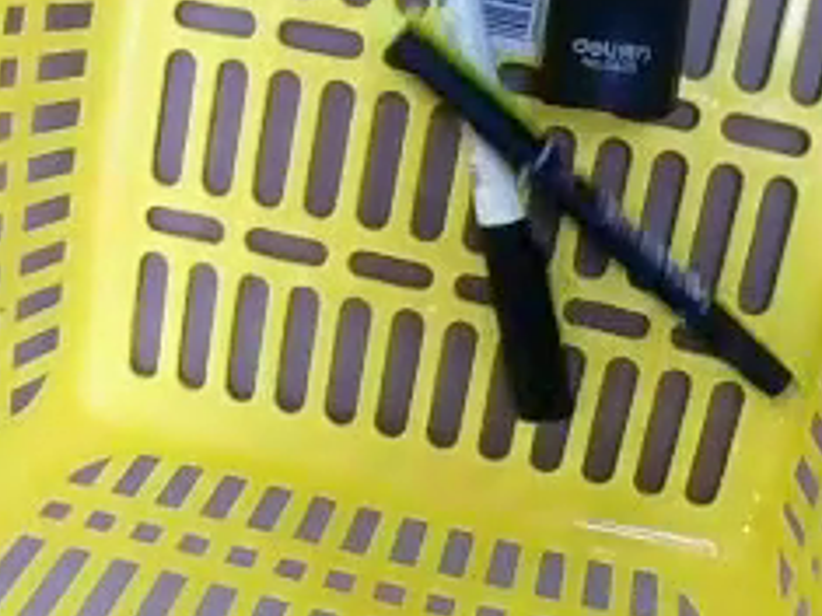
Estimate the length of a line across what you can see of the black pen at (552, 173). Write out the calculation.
Actual size ~ 12.4 cm
Edges: (403, 37), (786, 386)
Apparent size = sqrt((786 - 403)**2 + (386 - 37)**2) = 518 px
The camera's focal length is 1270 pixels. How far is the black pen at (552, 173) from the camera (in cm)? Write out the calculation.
Distance = focal length * actual size / apparent size = 1270 * 12.4 / 518 = 30.4 cm
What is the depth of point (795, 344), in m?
0.31
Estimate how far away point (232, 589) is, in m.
0.28
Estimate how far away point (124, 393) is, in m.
0.33
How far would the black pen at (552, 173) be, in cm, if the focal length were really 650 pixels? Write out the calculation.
Distance = focal length * actual size / apparent size = 650 * 12.4 / 518 = 15.6 cm
